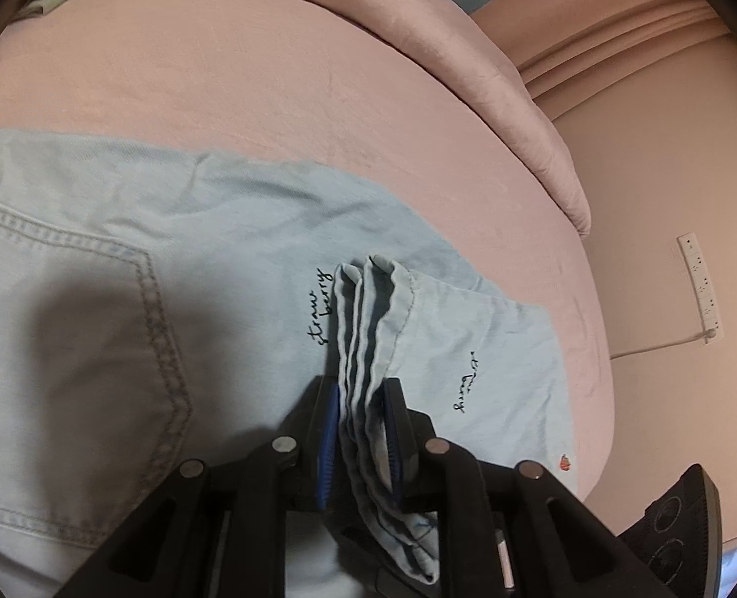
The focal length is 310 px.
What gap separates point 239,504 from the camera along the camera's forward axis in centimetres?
5.0

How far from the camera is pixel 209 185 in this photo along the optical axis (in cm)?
9.9

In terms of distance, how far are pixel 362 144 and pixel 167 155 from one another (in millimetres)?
125

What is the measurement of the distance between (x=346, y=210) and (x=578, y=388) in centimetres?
40.8

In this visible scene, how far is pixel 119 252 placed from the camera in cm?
7.1

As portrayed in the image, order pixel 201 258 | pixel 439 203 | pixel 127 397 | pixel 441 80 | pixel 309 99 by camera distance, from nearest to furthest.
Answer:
pixel 127 397
pixel 201 258
pixel 309 99
pixel 439 203
pixel 441 80

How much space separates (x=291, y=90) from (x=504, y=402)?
0.23 metres

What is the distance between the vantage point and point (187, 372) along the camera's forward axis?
8.0cm

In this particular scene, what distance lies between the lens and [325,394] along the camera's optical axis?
9.9 centimetres

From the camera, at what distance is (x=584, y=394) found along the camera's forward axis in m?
0.36

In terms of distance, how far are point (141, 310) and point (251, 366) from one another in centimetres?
4.1

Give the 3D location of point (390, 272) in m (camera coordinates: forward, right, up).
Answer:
(0.133, 0.010, 0.011)

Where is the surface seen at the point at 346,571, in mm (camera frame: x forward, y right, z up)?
(88, -9, -112)

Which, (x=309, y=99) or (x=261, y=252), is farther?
(x=309, y=99)

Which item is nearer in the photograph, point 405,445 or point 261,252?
point 405,445

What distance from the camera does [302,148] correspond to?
0.474 feet

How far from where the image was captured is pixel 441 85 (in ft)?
1.25

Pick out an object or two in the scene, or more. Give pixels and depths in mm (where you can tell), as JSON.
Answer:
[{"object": "bunched hem", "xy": [364, 323], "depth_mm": 120}, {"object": "rolled pink duvet", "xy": [489, 69], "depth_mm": 406}, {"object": "power strip", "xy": [700, 283]}]
